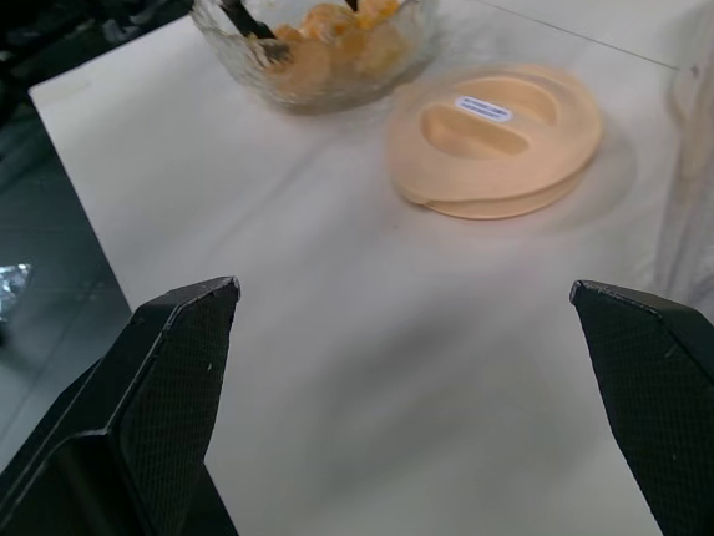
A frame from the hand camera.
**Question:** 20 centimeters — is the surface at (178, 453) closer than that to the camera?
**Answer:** Yep

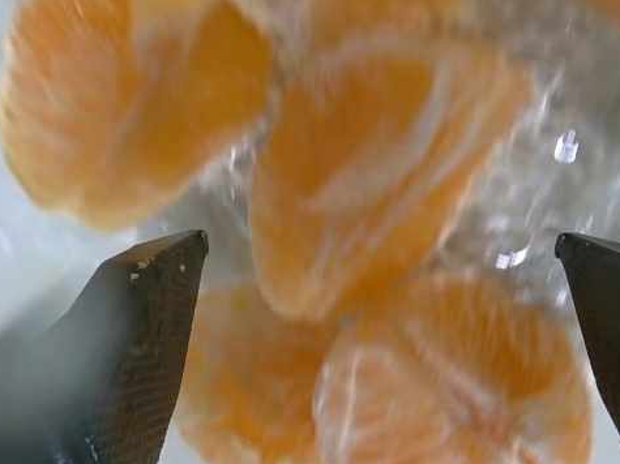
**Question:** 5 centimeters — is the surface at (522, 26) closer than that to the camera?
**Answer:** Nope

